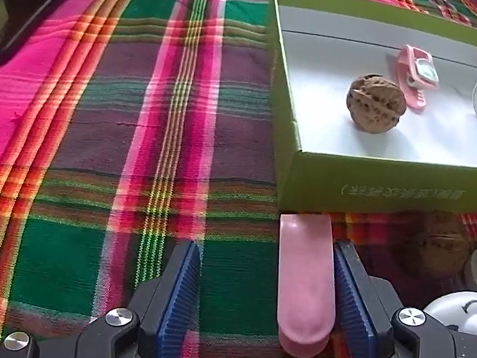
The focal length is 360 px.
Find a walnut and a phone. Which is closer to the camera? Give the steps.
Walnut: pixel (376, 105), depth ≈ 16.6 cm
Phone: pixel (0, 26), depth ≈ 19.6 cm
Depths: 16.6 < 19.6
Answer: walnut
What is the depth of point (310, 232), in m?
0.126
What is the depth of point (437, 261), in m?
0.120
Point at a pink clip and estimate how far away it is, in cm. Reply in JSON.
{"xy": [411, 81], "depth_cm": 20.6}
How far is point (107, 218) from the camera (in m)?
0.132
